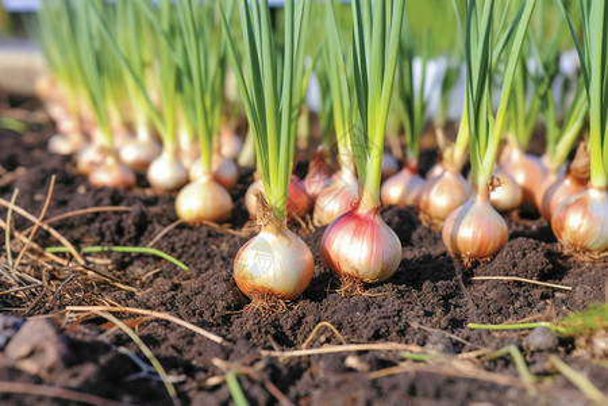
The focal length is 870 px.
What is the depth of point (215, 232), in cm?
74.8
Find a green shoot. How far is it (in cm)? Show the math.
Position in the image: (124, 251)
Opposite edges: (49, 246), (187, 265)
Apparent span = sqrt((187 - 49)^2 + (265 - 246)^2) = 139 px
Actual span: about 11.2 cm
Depth = focal length * actual span / apparent span = 870 * 11.2 / 139 = 70.1 cm
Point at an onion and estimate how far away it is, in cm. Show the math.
Position in the image: (273, 260)
Opposite edges: (260, 190), (277, 299)
Apparent span = sqrt((277 - 260)^2 + (299 - 190)^2) = 110 px
Actual span: about 7.5 cm
Depth = focal length * actual span / apparent span = 870 * 7.5 / 110 = 59.3 cm
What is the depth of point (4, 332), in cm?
53.6
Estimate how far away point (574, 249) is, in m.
0.653
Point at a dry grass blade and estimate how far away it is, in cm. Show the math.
Position in the image: (343, 349)
Opposite edges: (261, 353), (423, 348)
Apparent span = sqrt((423 - 261)^2 + (353 - 348)^2) = 162 px
Actual span: about 10.1 cm
Depth = focal length * actual span / apparent span = 870 * 10.1 / 162 = 54.2 cm
